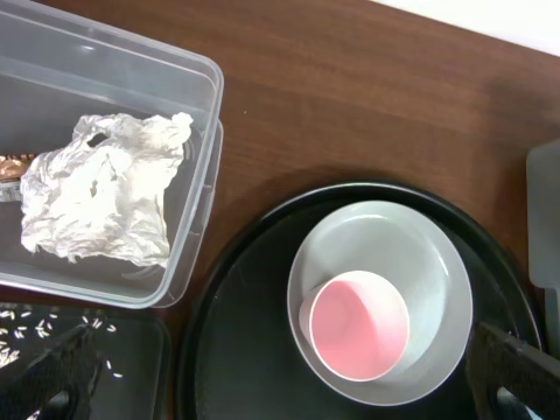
[request] Distance between the spot at column 295, row 263 and the spot at column 268, row 202 please
Measure in millimetres. Number only.
[reply] 66
[request] The spot at column 365, row 382 — depth in millimetres? Number only.
[reply] 346
[request] Estimate how far the spot at column 365, row 382 lies from the spot at column 163, row 267 in the physical scene. Measure in millimetres. Number only.
[reply] 210
[request] Estimate how far from the lens the spot at column 163, row 267 is. Measure in millimetres. Number only.
[reply] 330
[request] Camera-to-spot at column 295, row 263 range in millimetres? Number only.
[reply] 355
